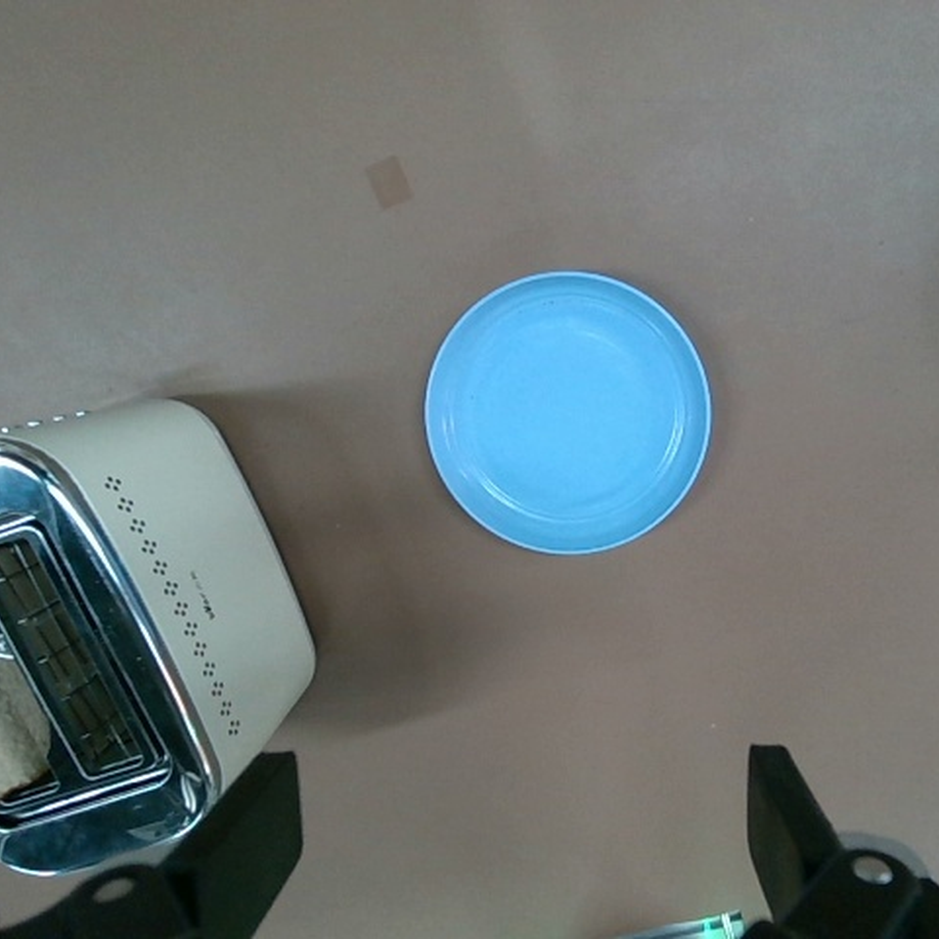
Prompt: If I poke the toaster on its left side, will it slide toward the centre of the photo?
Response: Yes

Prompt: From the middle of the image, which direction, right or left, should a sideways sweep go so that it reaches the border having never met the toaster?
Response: Right

